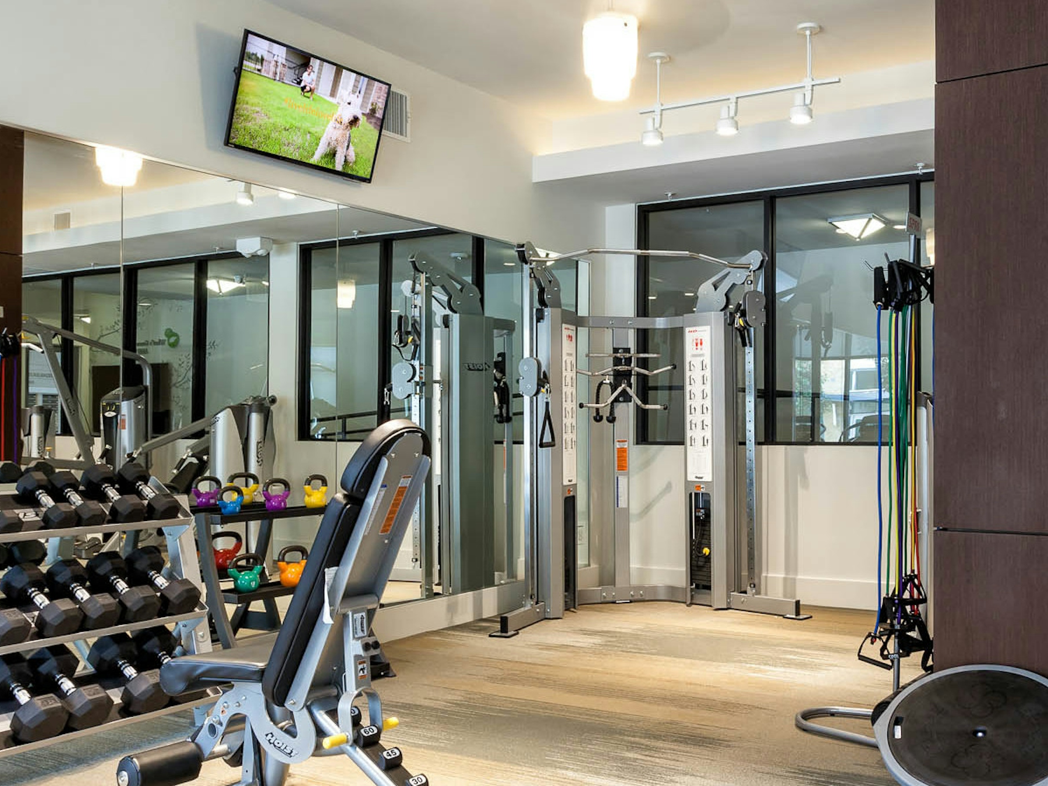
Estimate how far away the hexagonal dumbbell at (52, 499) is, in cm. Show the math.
Endpoints: (23, 472), (75, 526)
Real span ≈ 24.0 cm
Span in pixels = √((75 − 23)² + (526 − 472)²) = 75 px
Focal length ≈ 1140 px
Distance = focal length × real span / span in pixels = 1140 × 24.0 / 75 = 364.8 cm
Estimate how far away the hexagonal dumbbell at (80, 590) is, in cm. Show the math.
Endpoints: (59, 560), (108, 627)
Real span ≈ 26.0 cm
Span in pixels = √((108 − 59)² + (627 − 560)²) = 83 px
Distance = focal length × real span / span in pixels = 1140 × 26.0 / 83 = 357.1 cm
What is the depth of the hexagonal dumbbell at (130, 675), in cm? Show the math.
Endpoints: (103, 636), (162, 708)
Real span ≈ 29.6 cm
Span in pixels = √((162 − 103)² + (708 − 636)²) = 93 px
Distance = focal length × real span / span in pixels = 1140 × 29.6 / 93 = 362.8 cm
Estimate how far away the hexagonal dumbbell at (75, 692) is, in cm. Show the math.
Endpoints: (49, 646), (97, 725)
Real span ≈ 27.8 cm
Span in pixels = √((97 − 49)² + (725 − 646)²) = 92 px
Distance = focal length × real span / span in pixels = 1140 × 27.8 / 92 = 344.5 cm
